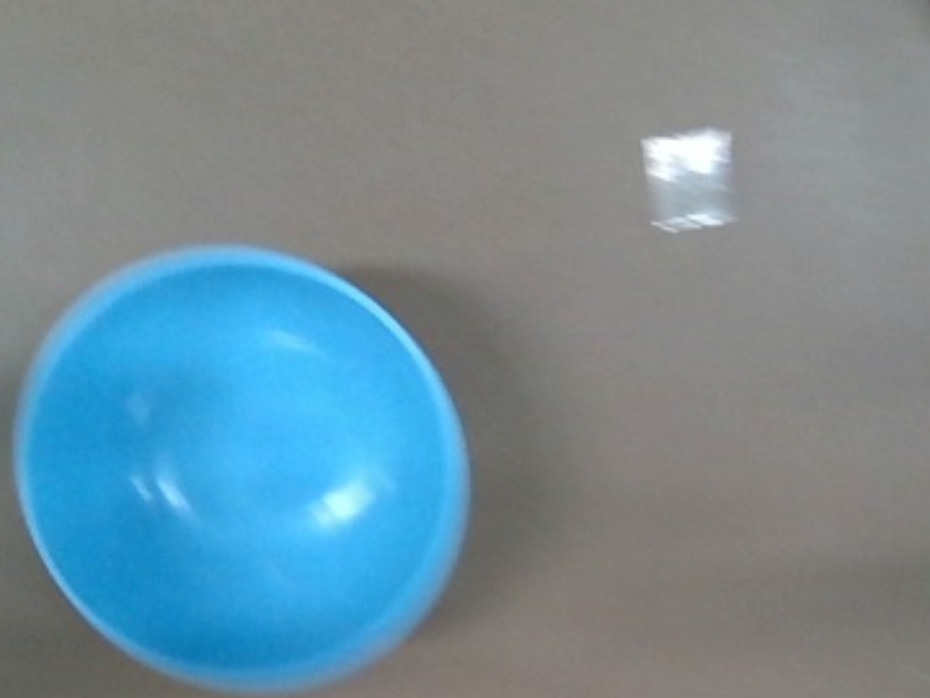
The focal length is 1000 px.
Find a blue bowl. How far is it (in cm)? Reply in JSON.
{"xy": [241, 458], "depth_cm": 34.0}
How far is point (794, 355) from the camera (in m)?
0.346
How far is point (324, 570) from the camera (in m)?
0.338
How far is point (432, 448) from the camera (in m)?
0.309
